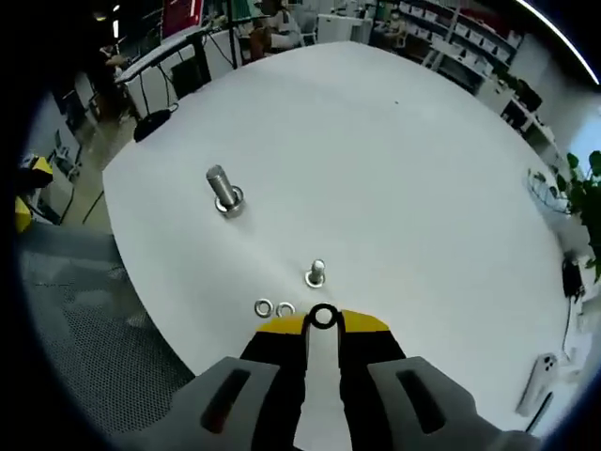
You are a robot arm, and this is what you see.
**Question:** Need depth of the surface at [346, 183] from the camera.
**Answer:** Around 26 cm.

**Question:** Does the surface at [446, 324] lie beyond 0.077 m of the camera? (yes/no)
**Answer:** yes

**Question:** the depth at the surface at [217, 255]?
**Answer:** It's roughly 21 cm from the lens.

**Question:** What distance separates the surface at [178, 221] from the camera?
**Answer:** 22 cm or so.

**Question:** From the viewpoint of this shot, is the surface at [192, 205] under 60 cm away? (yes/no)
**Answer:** yes

